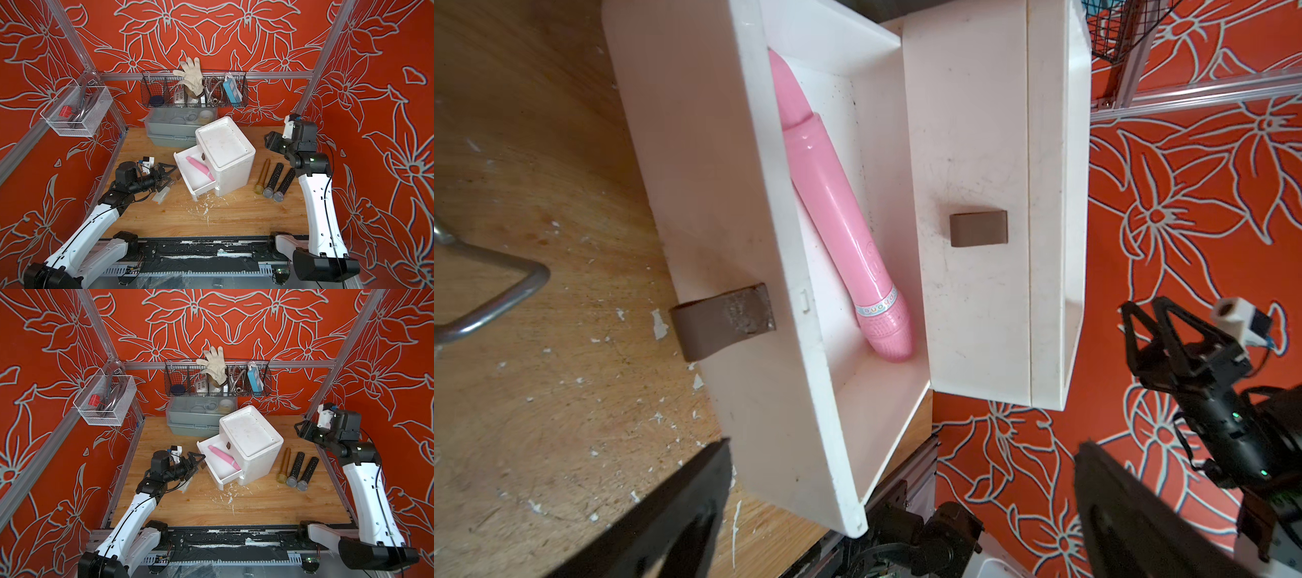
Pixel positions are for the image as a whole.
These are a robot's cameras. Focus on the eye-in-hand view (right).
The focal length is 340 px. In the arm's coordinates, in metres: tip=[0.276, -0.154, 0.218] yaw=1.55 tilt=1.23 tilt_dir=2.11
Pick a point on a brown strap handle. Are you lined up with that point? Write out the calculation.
Brown strap handle: at (727, 320)
Where the gripper would land if lowered vertically: (532, 381)
Offset right in the image ≈ 0.009 m
Offset up in the image ≈ 0.033 m
Image right, in the arm's axes = (cos(yaw), sin(yaw)) = (cos(1.55), sin(1.55)) = (0.021, 1.000)
Image up, in the arm's axes = (-sin(yaw), cos(yaw)) = (-1.000, 0.021)
Move = offset right · image right + offset up · image up = 0.009 · (0.021, 1.000) + 0.033 · (-1.000, 0.021) = (-0.033, 0.010) m
New position = tip + move = (0.276, -0.154) + (-0.033, 0.010) = (0.243, -0.144) m
Length of the move = √((-0.033)² + 0.010²) = 0.034 m
Lined up (within 0.02 m)? 0.034 ≥ 0.02, so no
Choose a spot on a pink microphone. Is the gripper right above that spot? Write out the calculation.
Pink microphone: at (843, 222)
Where the gripper would land if lowered vertically: (532, 381)
Offset right in the image ≈ 0.108 m
Offset up in the image ≈ 0.086 m
Image right, in the arm's axes = (cos(yaw), sin(yaw)) = (cos(1.55), sin(1.55)) = (0.021, 1.000)
Image up, in the arm's axes = (-sin(yaw), cos(yaw)) = (-1.000, 0.021)
Move = offset right · image right + offset up · image up = 0.108 · (0.021, 1.000) + 0.086 · (-1.000, 0.021) = (-0.084, 0.110) m
New position = tip + move = (0.276, -0.154) + (-0.084, 0.110) = (0.192, -0.044) m
Length of the move = √((-0.084)² + 0.110²) = 0.138 m
Lined up (within 0.02 m)? 0.138 ≥ 0.02, so no
